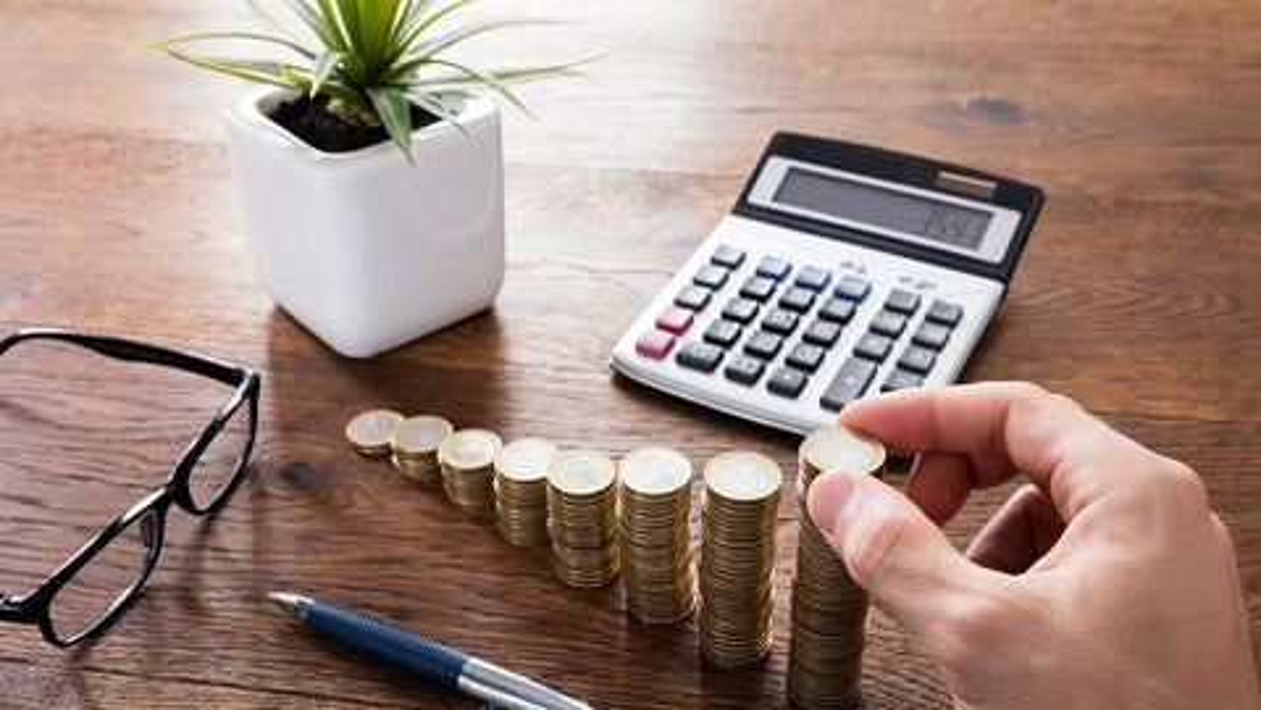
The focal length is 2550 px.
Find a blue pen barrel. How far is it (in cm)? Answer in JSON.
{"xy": [387, 642], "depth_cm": 84.5}
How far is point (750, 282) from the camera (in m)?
1.00
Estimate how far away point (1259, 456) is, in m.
0.94
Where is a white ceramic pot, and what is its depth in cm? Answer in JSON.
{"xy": [374, 224], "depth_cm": 94.3}
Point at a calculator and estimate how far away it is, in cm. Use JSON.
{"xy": [831, 285], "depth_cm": 99.6}
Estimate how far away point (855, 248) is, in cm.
101.8
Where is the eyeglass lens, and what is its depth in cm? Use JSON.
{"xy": [106, 579], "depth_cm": 88.2}
